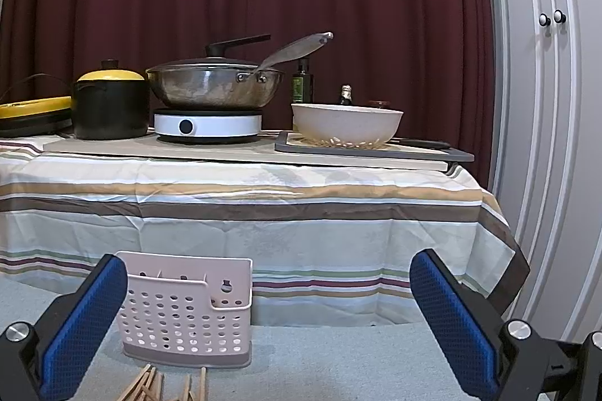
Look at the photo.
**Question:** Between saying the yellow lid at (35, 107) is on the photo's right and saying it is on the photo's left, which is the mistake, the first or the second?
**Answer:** The first.

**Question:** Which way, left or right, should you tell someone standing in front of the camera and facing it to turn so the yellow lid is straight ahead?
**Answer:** Right.

